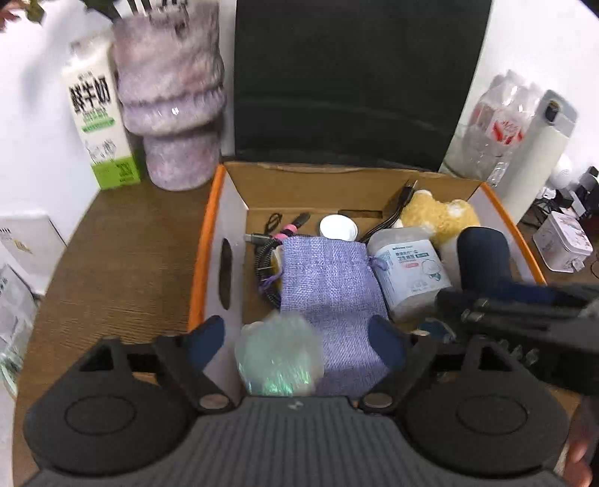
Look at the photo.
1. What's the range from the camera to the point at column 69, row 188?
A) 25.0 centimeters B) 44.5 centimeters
B
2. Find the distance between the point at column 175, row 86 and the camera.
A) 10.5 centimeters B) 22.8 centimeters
B
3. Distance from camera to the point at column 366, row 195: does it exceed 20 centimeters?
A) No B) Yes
B
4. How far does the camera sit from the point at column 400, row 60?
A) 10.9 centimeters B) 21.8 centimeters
B
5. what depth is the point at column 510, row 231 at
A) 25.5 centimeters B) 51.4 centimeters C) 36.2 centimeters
A
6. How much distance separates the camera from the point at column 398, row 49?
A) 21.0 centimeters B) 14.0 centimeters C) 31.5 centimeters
A
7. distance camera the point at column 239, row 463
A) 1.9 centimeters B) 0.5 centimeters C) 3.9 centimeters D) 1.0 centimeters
C
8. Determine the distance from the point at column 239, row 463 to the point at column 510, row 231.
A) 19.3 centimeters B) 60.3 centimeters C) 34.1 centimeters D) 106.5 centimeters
C
